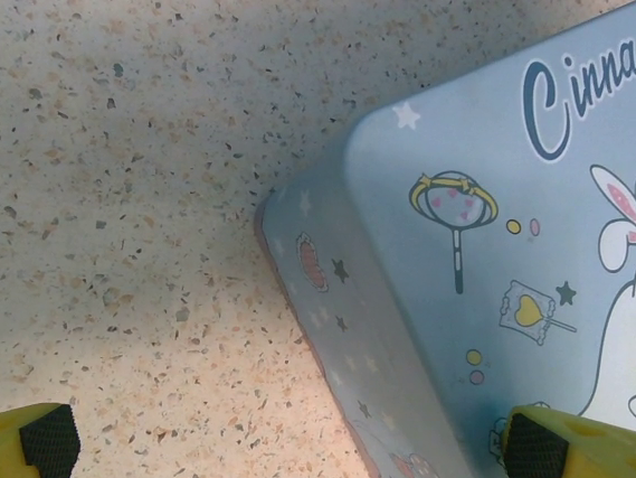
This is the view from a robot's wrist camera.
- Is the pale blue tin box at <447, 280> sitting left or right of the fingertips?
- Pretty sure it's right.
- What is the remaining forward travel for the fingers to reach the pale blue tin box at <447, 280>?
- Approximately 12 mm.
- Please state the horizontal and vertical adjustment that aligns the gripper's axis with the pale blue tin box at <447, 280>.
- It's 33 mm right and 30 mm up.
